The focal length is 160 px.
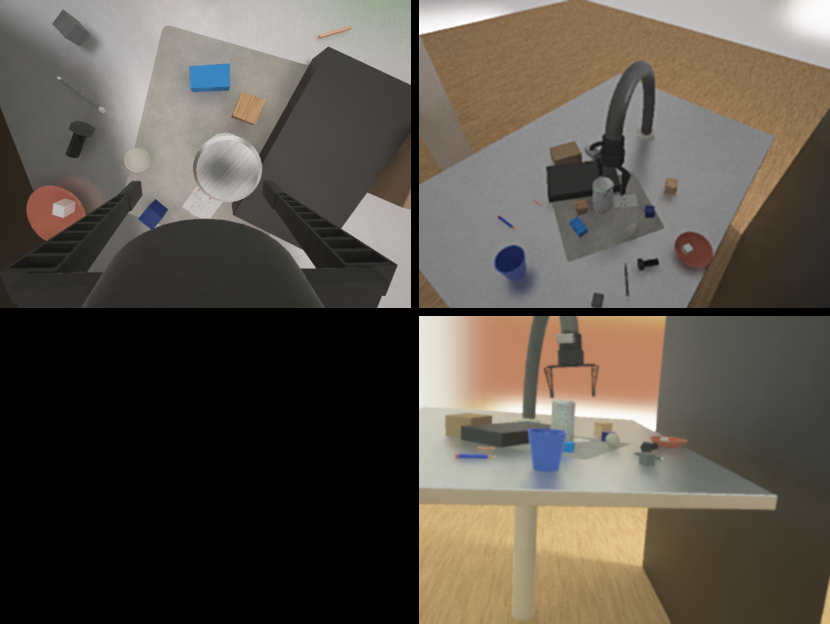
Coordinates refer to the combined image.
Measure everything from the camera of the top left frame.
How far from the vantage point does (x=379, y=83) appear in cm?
20.1

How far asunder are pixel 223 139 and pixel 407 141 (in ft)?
0.855

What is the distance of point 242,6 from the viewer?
0.776ft

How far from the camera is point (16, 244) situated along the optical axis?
0.370m

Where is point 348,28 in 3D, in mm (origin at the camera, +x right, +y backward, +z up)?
(199, -224, 176)

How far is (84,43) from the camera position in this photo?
0.877 ft

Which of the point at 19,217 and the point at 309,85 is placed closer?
the point at 309,85

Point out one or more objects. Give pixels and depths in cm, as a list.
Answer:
- ball (137,160): 24.8 cm
- block (248,108): 22.4 cm
- can (227,167): 15.1 cm
- bolt (78,138): 27.1 cm
- box (331,141): 21.7 cm
- card (202,205): 28.8 cm

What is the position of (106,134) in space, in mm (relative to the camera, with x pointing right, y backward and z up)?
(-177, -287, 35)

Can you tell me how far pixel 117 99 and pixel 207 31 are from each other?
7.20 inches

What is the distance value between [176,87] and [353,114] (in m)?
0.251

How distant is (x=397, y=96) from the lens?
0.201m

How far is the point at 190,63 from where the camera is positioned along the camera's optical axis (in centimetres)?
25.5

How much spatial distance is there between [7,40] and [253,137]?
45.6cm

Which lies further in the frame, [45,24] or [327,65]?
[45,24]

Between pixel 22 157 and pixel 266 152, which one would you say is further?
pixel 22 157

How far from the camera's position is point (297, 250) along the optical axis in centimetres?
28.4

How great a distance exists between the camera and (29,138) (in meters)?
0.303
